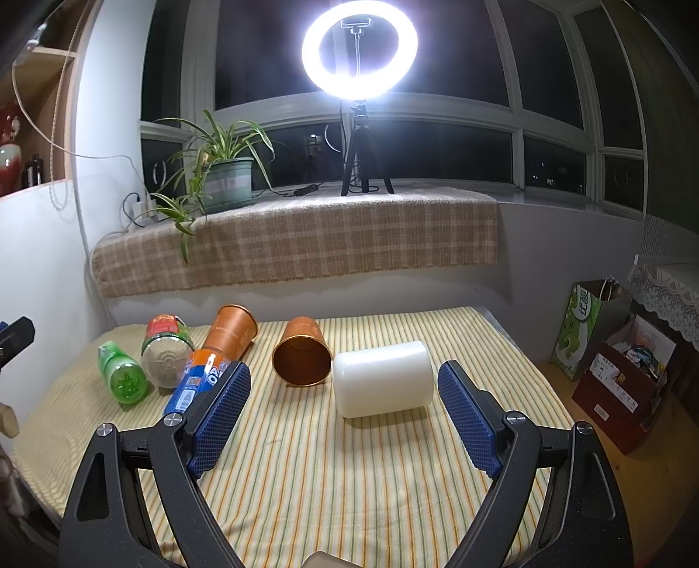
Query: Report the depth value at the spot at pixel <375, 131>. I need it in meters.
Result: Around 1.036 m
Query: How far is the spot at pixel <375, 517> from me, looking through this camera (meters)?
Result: Around 0.159 m
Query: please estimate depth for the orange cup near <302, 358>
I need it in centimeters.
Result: Around 34.1 cm
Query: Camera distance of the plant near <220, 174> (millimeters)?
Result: Around 499 mm
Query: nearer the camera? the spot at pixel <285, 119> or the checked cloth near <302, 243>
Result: The checked cloth near <302, 243>
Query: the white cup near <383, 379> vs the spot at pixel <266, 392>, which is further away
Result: The spot at pixel <266, 392>
